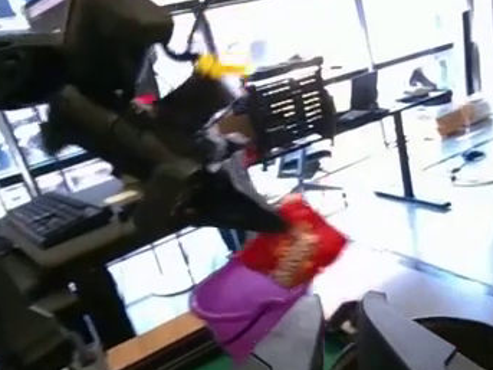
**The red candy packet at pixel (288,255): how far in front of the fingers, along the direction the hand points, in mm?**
Roughly 278 mm

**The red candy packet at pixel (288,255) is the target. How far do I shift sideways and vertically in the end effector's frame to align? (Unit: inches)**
0.8 in left, 4.1 in down

